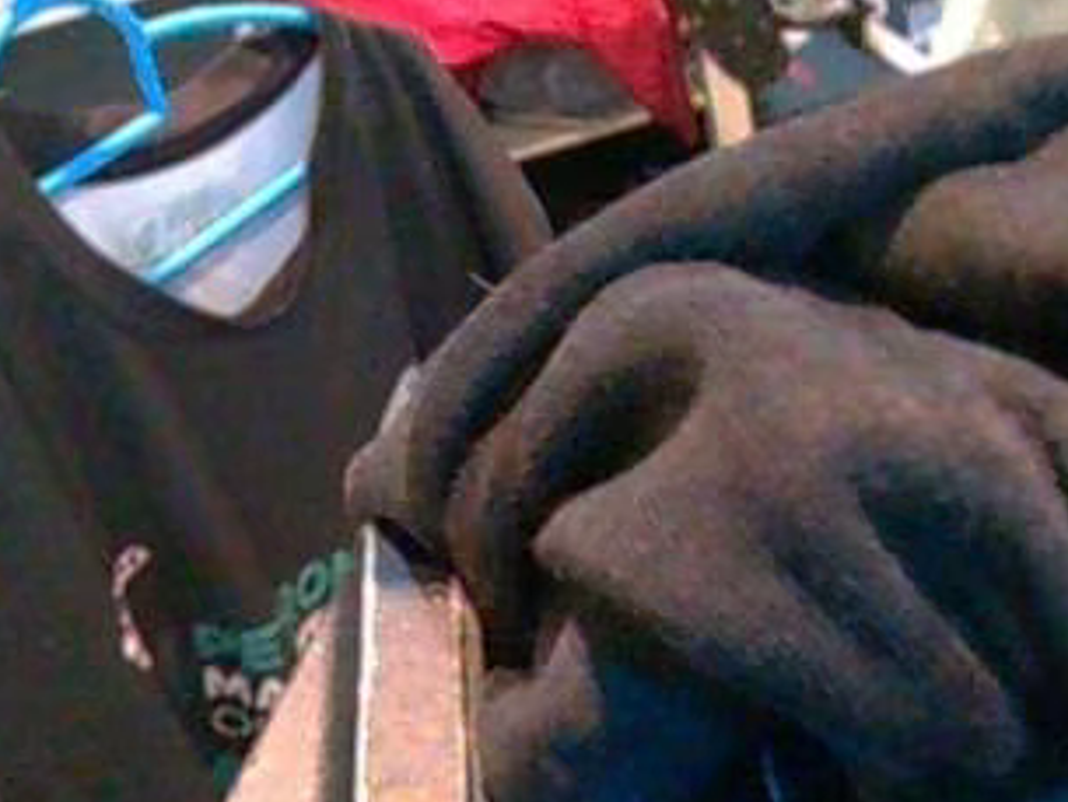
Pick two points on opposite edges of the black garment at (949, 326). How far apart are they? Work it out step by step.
Real size ~ 4.1 cm
Edge pixels: (913, 86), (1017, 768)
Apparent size = sqrt((1017 - 913)**2 + (768 - 86)**2) = 690 px
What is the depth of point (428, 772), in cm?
7.2
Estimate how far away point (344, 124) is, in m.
0.523
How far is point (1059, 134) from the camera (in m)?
0.087
